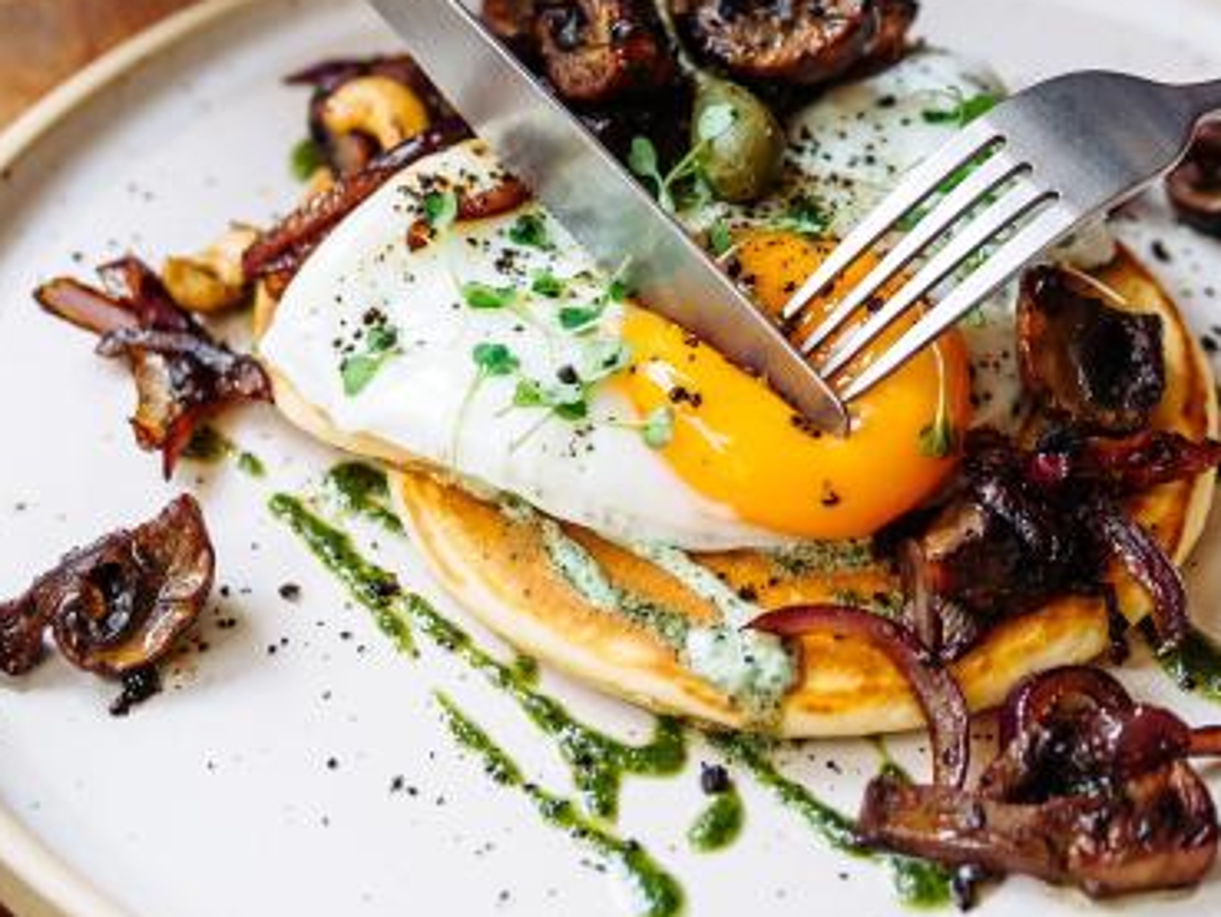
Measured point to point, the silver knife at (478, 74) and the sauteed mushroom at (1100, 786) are 0.149 m apart.
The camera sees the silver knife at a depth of 0.560 m.
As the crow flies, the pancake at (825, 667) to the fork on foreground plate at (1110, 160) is 0.092 m.
